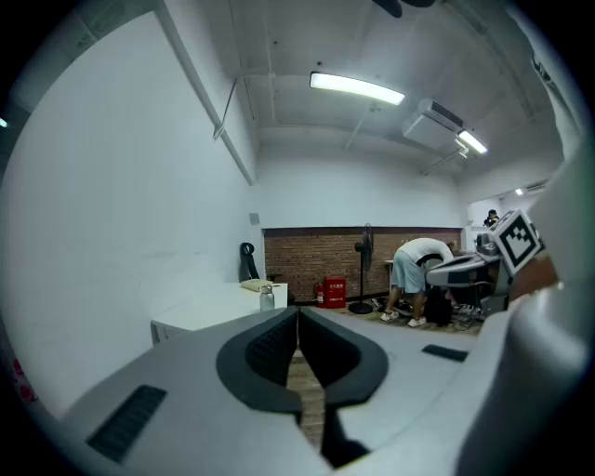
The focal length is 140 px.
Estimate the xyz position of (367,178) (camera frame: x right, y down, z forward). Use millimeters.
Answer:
(1464, -1234, 2639)

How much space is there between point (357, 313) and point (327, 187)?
7.562 ft

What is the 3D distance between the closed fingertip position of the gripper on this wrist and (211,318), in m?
0.68

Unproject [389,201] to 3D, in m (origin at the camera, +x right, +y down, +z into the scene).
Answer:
(1.940, -0.759, 2.635)

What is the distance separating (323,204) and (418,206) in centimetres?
241.6

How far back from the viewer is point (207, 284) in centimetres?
94.7

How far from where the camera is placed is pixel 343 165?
262.5 centimetres

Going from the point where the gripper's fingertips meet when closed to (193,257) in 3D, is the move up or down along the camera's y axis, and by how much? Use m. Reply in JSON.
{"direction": "down", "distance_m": 0.088}

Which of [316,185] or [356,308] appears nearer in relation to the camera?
[356,308]

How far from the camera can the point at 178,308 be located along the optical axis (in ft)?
1.88

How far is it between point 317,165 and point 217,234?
228.0 cm

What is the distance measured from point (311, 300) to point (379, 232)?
195.2 centimetres

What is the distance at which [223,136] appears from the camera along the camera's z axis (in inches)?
44.22

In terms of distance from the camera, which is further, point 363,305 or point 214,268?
point 363,305

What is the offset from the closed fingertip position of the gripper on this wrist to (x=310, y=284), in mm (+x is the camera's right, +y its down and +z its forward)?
(242, 831, 2440)

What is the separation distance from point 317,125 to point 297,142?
1.865 feet

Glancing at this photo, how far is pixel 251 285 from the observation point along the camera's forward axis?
102.3cm

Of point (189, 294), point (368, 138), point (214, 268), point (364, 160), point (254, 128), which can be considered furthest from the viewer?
point (364, 160)

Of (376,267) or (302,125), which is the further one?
(376,267)

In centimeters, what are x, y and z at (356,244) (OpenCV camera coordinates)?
(98.8, 12.0, 225.3)

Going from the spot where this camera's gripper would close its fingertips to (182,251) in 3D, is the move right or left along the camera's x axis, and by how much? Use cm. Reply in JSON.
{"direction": "left", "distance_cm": 70.2}

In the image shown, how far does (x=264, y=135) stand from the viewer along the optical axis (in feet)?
7.62

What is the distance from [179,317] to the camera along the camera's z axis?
0.49 m

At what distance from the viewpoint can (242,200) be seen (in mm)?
1882

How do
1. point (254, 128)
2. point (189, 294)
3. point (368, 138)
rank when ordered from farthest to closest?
point (368, 138)
point (254, 128)
point (189, 294)

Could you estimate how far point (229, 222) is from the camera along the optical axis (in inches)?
56.43

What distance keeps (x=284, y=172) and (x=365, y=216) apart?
177.6 centimetres
